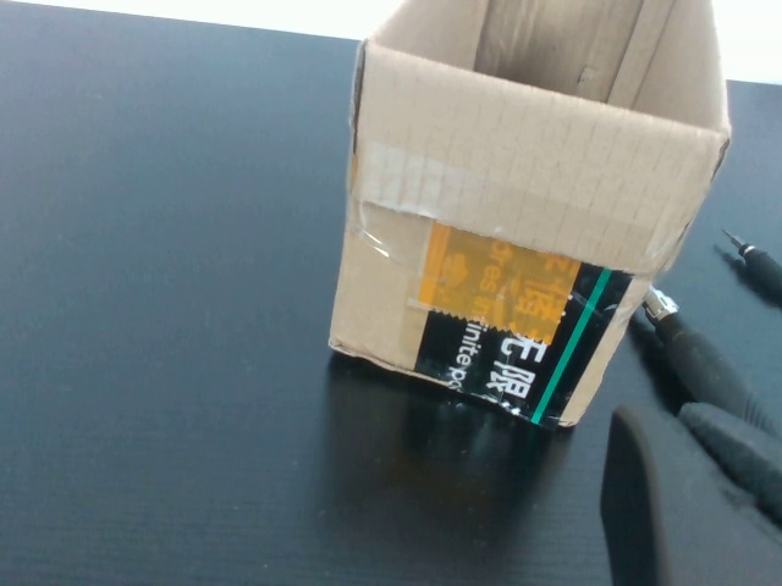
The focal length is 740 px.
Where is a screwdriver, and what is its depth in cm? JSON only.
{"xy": [703, 359], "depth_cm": 30.5}
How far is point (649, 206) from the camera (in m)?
0.22
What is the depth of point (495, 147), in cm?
22.0
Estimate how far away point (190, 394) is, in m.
0.28
